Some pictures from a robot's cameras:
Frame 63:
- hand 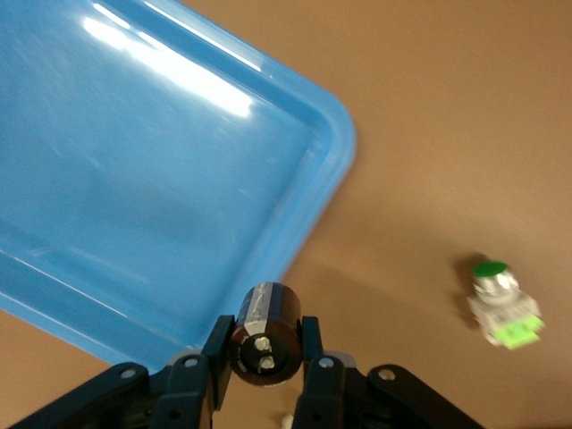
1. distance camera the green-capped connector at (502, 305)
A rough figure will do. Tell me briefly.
26 centimeters.
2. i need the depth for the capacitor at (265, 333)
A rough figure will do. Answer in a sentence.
Its depth is about 14 centimeters.
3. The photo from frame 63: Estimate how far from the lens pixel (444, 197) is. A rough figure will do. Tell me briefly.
Roughly 27 centimeters.
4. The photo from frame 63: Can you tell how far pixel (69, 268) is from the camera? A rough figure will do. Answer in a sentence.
The depth is 29 centimeters.
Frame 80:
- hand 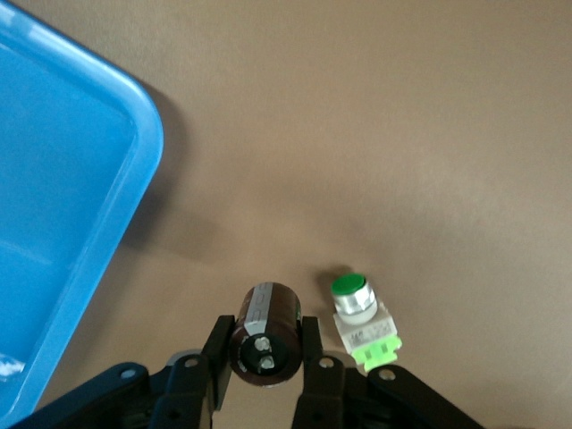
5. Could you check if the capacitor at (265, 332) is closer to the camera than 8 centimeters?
no
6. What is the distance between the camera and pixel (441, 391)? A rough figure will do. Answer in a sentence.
Its depth is about 29 centimeters.
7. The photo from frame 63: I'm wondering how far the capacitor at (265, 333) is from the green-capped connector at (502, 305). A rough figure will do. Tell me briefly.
Somewhere around 22 centimeters.
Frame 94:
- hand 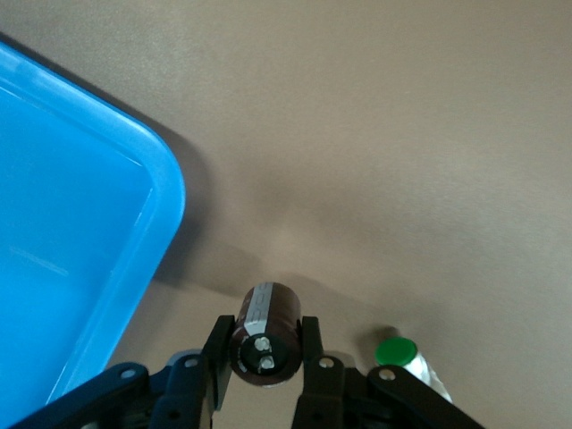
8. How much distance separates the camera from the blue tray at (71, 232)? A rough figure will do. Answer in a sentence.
The blue tray at (71, 232) sits about 19 centimeters away.
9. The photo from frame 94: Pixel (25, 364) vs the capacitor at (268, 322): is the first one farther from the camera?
yes
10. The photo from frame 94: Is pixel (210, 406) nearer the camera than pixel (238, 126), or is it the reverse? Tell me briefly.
Pixel (210, 406).
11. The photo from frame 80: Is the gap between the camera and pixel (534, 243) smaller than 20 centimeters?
no
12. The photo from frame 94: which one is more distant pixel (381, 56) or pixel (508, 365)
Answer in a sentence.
Pixel (508, 365) is deeper.
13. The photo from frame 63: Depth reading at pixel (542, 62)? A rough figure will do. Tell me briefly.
Roughly 25 centimeters from the viewpoint.
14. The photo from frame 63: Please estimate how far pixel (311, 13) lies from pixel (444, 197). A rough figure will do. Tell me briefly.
~17 centimeters
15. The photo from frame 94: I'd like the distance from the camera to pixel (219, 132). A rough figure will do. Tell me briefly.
Roughly 18 centimeters.
